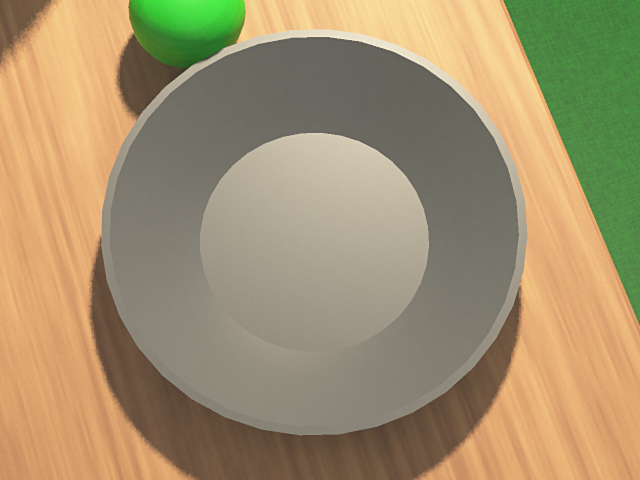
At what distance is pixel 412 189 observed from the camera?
0.49 metres

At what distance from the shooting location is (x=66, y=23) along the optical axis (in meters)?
0.52

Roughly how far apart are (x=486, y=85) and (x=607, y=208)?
84.1cm

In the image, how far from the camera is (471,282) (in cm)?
46.9

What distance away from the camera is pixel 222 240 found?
485 millimetres

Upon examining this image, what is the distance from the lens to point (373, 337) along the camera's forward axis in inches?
18.65

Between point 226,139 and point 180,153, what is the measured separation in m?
0.02

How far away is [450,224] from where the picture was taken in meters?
0.48

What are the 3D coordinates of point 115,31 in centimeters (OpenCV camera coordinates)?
(-7.8, -8.0, 51.4)

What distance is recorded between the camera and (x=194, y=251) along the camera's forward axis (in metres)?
0.48

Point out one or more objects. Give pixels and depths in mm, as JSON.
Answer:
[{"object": "plate", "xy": [314, 232], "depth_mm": 486}]

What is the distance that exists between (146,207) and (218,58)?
0.06 meters

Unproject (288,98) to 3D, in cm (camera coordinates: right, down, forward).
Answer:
(-1.2, -5.2, 49.4)

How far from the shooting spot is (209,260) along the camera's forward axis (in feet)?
1.58

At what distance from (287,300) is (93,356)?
0.235ft
